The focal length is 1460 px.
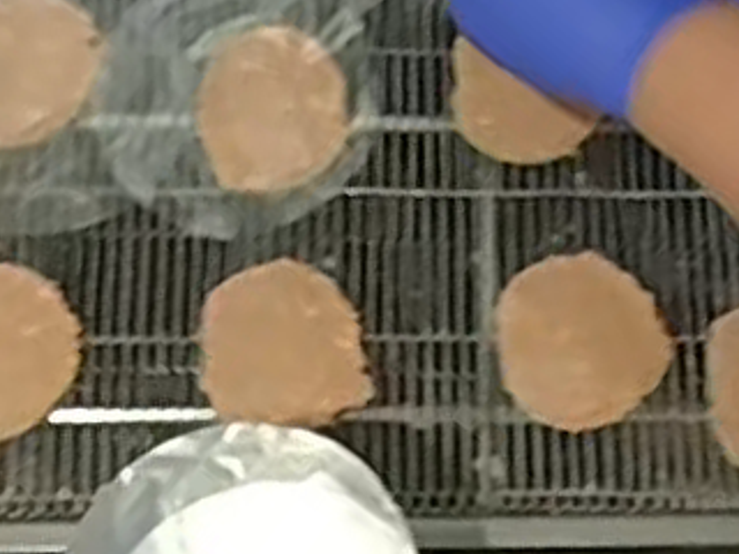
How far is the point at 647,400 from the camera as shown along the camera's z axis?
598 millimetres

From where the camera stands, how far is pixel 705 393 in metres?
0.594

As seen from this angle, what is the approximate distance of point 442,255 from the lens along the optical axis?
622 mm

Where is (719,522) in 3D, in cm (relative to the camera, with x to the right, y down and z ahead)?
(14.1, 9.9, 57.7)

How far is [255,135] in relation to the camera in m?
0.632

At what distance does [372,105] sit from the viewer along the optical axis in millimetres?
635

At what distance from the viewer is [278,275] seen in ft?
2.001

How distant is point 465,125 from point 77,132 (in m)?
0.164

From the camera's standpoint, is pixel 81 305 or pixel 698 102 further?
pixel 81 305

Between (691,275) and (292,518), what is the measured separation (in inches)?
8.34

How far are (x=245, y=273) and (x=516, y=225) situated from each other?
11.6cm

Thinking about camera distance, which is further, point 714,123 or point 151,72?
point 151,72

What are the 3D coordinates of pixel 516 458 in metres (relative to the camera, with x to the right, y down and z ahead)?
(0.060, 0.074, 0.597)

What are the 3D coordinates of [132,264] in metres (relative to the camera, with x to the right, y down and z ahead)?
(-0.097, -0.005, 0.620)

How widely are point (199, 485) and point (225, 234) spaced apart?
0.149 meters

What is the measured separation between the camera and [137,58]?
648mm

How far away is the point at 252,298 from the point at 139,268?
5.0cm

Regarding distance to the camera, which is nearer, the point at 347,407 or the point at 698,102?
the point at 698,102

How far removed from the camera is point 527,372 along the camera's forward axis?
0.599 m

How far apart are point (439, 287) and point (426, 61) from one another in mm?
99

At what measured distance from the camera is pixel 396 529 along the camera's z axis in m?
0.494
